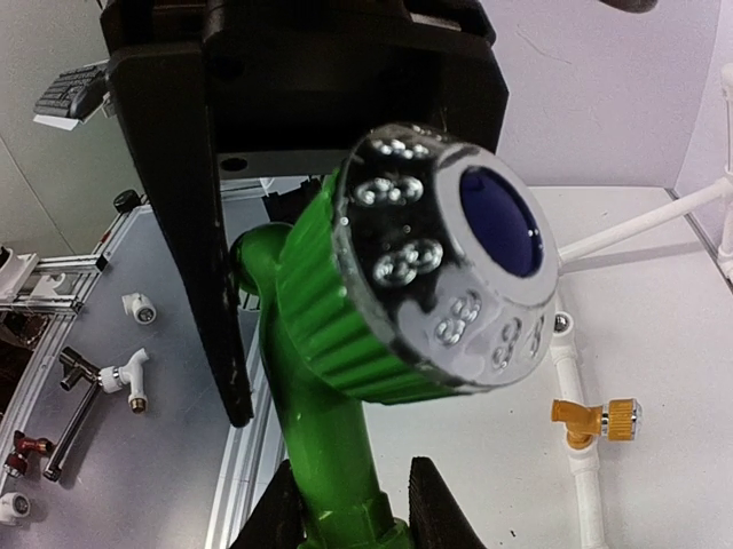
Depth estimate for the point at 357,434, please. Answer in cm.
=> 8.2 cm
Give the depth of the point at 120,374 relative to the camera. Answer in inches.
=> 20.0 in
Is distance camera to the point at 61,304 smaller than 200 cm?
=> yes
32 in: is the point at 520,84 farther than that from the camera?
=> no
